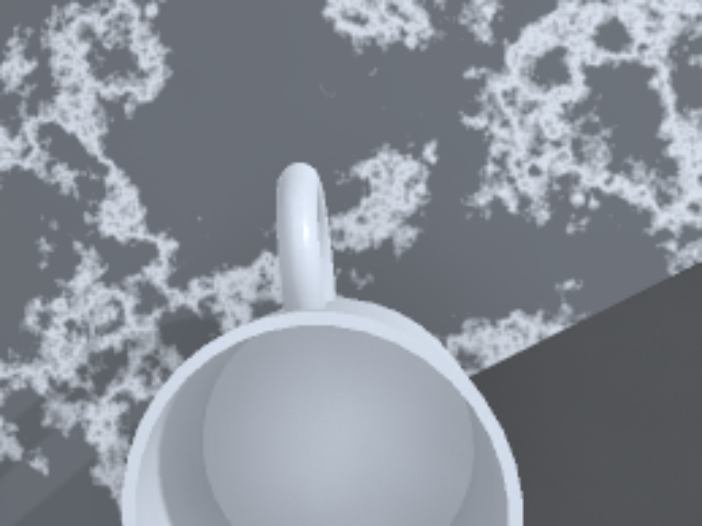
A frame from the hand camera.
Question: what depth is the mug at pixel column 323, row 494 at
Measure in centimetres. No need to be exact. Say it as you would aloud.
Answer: thirty-three centimetres

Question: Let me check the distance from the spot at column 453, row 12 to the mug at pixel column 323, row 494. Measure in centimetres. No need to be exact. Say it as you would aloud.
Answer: fifteen centimetres

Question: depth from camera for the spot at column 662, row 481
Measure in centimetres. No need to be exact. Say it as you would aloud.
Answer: thirty-three centimetres

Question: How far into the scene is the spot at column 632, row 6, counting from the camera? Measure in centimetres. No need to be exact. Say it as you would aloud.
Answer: thirty-three centimetres

